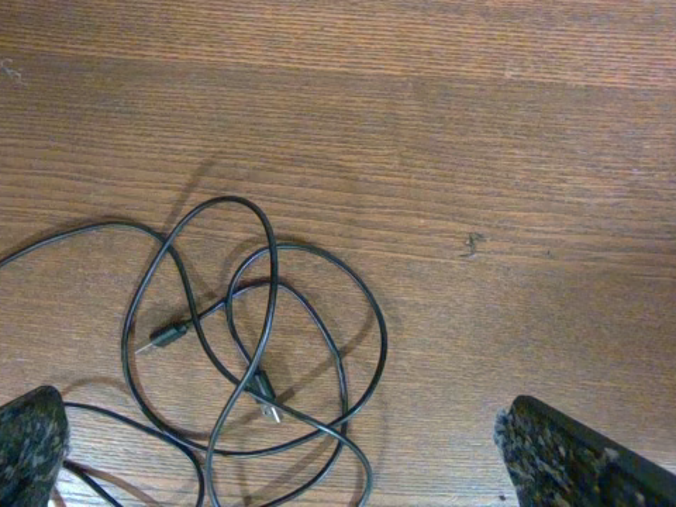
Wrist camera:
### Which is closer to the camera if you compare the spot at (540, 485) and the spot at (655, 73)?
The spot at (540, 485) is nearer the lens.

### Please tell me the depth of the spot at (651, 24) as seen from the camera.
274 mm from the camera.

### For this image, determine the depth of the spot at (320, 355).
Its depth is about 265 mm.

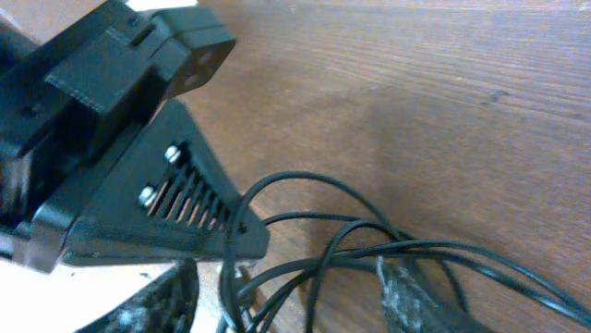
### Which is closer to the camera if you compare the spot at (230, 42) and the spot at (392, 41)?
The spot at (230, 42) is nearer the lens.

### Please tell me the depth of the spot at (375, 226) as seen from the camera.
176 mm from the camera.

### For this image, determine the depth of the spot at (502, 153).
Its depth is about 174 mm.

